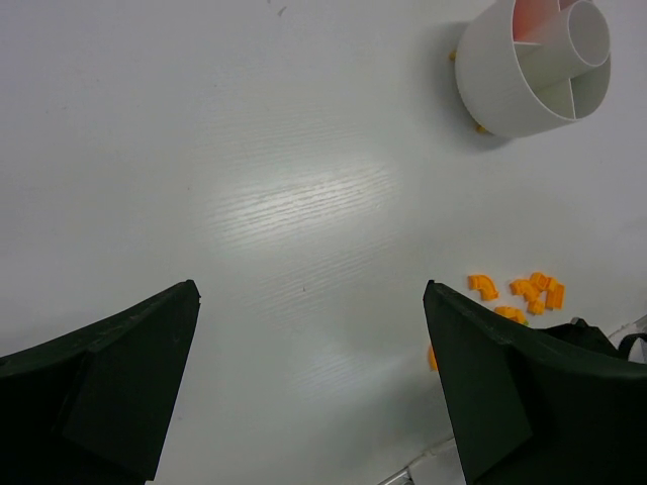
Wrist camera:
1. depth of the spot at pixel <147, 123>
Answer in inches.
It's roughly 12.4 in from the lens.
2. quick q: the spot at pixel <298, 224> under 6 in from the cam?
No.
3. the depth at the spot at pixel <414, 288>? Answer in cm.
About 41.2 cm from the camera.
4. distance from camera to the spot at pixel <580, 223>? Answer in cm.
Estimated at 52.6 cm.
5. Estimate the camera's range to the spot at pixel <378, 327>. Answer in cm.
Somewhere near 39.2 cm.
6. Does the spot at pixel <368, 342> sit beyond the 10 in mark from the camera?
Yes.
